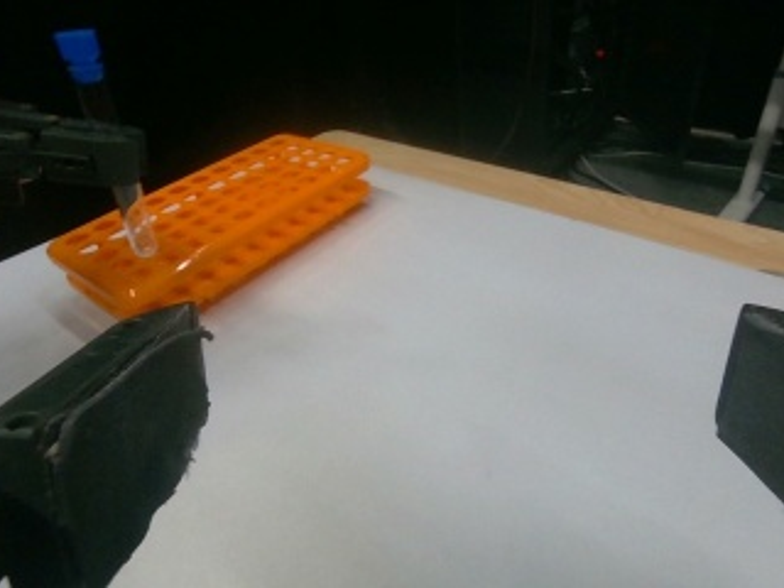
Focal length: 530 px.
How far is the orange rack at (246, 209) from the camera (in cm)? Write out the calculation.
Actual span ≈ 24.4 cm
Edge pixels: (87, 293), (367, 159)
Span in the image = sqrt((367 - 87)^2 + (293 - 159)^2) = 310 px
Depth = focal length * actual span / span in the image = 530 * 24.4 / 310 = 41.7 cm
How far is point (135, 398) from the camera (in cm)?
7.0
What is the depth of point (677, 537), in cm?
22.8
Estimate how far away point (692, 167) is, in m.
1.814
